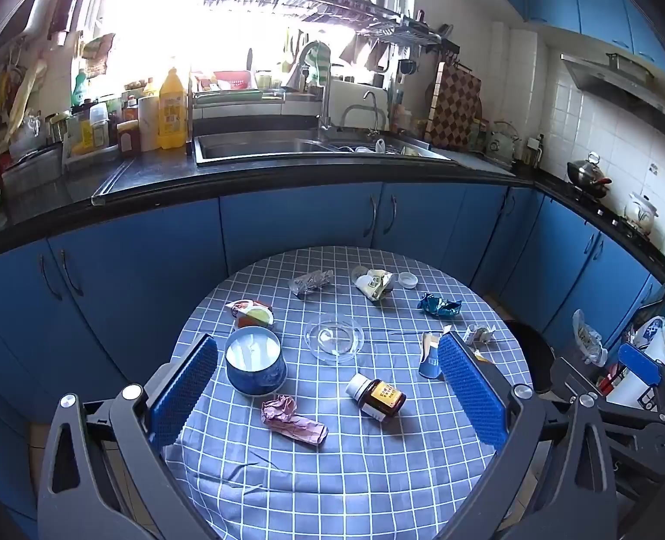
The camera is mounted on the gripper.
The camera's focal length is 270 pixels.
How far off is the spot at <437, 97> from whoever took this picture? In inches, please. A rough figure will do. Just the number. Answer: 37
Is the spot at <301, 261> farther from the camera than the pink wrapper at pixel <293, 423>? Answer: Yes
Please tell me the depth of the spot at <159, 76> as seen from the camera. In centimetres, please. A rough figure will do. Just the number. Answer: 54
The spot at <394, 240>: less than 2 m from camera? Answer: Yes
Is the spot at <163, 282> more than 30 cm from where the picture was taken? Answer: Yes
